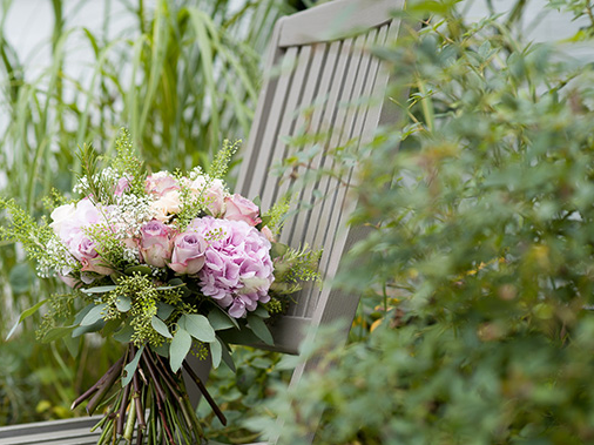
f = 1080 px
Input: width of the purple flower at column 234, row 264?
a: 0.4 feet
b: 0.6 feet
Output: a
Input: More than 0.2 feet wide: is that true of the green leaf at column 179, row 349?
a: Yes
b: No
Output: b
Input: need distance the green leaf at column 179, row 349 to the stem bundle tied at column 147, row 405
a: 0.7 feet
b: 0.4 feet
Output: a
Input: How far is the bouquet at column 156, row 283 from where the picture was taken?
a: 2.3 feet
b: 4.6 feet
Output: b
